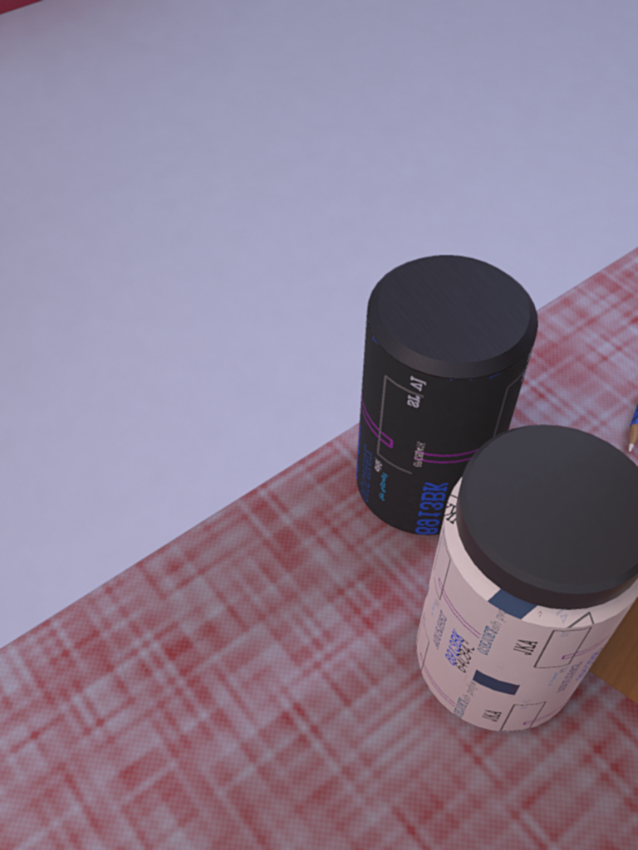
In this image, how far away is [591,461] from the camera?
0.281 meters

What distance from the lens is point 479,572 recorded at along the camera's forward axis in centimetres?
27.4

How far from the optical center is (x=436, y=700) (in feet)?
1.186

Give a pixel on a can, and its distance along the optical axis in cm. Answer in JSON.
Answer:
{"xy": [437, 381], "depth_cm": 31.7}

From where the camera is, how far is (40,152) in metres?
2.145

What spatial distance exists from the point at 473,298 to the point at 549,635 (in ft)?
0.430

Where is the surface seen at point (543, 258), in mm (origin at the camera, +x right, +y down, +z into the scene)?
(499, -370, 1916)

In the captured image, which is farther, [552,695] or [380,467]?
[380,467]

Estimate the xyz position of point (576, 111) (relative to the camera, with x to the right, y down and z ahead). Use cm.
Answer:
(67.4, -82.2, 225.8)

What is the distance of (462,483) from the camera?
0.910ft

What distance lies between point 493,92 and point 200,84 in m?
0.787

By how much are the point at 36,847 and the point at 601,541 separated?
0.239 metres

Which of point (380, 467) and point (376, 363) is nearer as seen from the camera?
point (376, 363)

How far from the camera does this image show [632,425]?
442 mm

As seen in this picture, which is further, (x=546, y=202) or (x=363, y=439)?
(x=546, y=202)

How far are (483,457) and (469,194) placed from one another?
188.0cm

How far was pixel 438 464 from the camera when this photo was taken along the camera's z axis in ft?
1.174

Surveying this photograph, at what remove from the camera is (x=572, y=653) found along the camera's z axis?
0.286 metres
